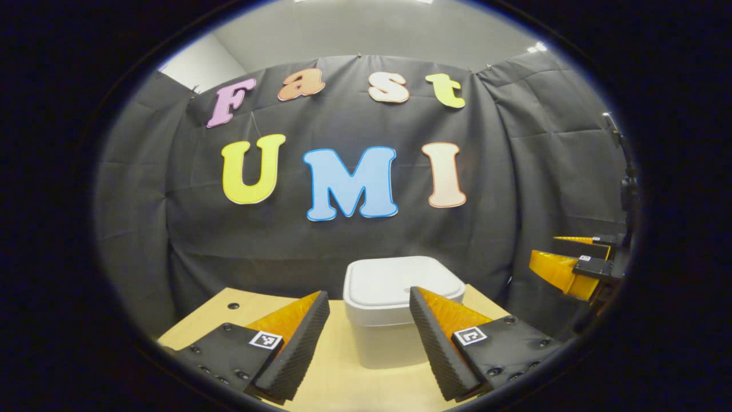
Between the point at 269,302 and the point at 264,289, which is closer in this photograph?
the point at 269,302

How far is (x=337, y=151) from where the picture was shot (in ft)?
2.537

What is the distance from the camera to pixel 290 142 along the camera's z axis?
74.7 centimetres

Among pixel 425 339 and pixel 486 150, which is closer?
pixel 425 339

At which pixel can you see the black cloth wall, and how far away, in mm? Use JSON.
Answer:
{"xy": [502, 189], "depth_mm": 748}

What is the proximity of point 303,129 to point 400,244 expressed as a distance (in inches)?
29.97

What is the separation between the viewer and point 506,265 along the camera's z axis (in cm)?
74.3

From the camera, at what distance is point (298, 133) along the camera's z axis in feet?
2.460

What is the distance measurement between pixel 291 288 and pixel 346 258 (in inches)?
12.78

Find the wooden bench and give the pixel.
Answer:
(337, 377)

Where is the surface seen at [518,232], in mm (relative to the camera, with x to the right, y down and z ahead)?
(814, 133, 707)

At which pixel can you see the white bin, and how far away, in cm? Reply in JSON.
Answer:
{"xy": [394, 303], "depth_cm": 26.6}

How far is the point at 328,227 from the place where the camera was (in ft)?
2.548

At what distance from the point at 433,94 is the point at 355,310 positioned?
1.161 metres

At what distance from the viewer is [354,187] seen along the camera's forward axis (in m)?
0.784

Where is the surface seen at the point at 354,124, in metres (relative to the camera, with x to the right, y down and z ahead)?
(-0.046, -0.460, 0.778)

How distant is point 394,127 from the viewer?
31.16 inches

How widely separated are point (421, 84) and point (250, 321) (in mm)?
1573

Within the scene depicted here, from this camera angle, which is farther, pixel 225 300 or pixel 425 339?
pixel 225 300

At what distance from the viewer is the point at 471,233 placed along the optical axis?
80.0cm
